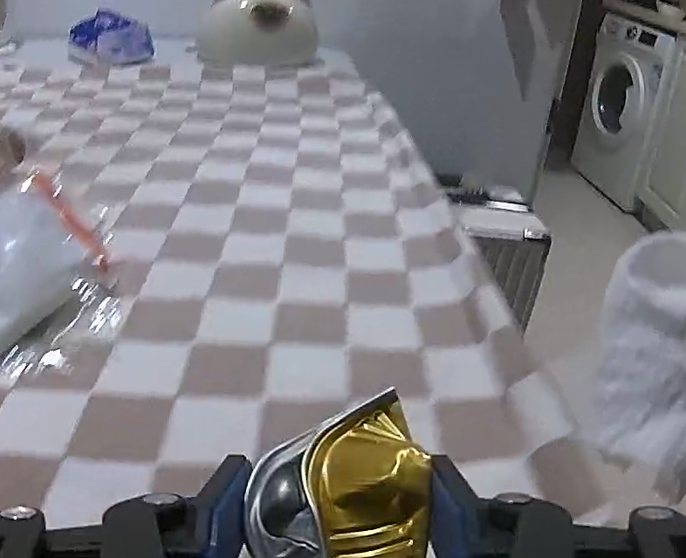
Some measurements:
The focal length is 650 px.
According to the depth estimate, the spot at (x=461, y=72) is 111.4 cm from the camera.
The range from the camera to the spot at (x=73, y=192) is 45.0 cm.
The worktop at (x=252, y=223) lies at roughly 43.5 cm from the camera.
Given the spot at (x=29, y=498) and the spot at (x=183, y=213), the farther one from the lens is the spot at (x=183, y=213).
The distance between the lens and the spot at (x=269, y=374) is 29.9 cm.
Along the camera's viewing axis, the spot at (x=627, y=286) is 19.8 cm out.
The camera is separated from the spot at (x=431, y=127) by 116.0 cm.
